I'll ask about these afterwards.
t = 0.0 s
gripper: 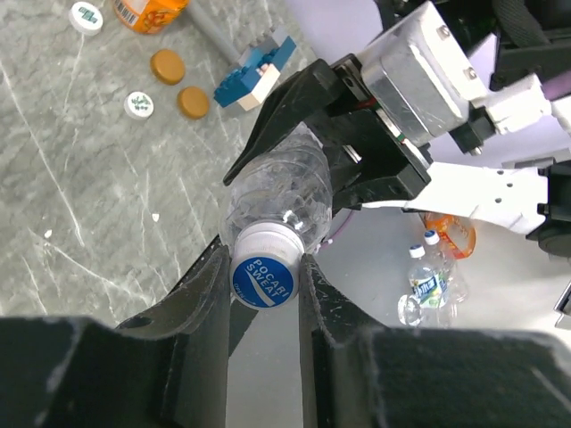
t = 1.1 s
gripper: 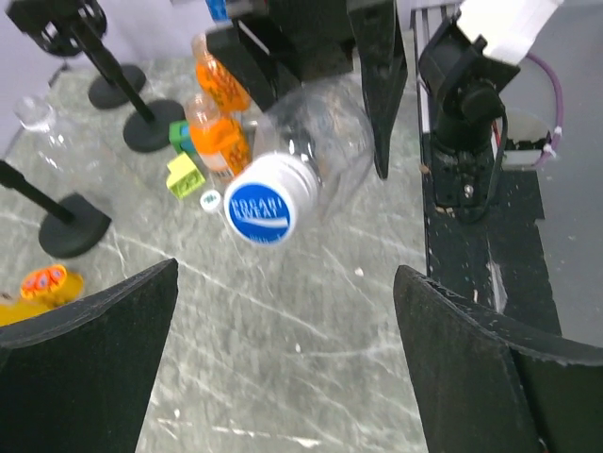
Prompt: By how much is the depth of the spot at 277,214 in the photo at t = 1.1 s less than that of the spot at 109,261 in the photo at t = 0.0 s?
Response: 230 mm

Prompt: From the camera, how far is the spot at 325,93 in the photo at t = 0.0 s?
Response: 181 mm

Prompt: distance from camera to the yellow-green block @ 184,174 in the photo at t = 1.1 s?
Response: 502 mm

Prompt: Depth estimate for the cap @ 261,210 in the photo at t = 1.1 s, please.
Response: 133 mm

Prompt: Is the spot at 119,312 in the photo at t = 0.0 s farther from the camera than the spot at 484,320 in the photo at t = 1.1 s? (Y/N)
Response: Y

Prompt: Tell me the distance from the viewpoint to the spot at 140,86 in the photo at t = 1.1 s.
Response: 670 mm

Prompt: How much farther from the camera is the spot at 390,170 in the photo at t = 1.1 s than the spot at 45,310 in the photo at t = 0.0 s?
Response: 151 mm

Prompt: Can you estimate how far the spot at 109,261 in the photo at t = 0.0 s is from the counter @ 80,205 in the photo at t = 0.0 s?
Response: 64 mm

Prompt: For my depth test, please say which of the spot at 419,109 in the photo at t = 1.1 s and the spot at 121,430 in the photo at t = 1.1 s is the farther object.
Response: The spot at 419,109 in the photo at t = 1.1 s

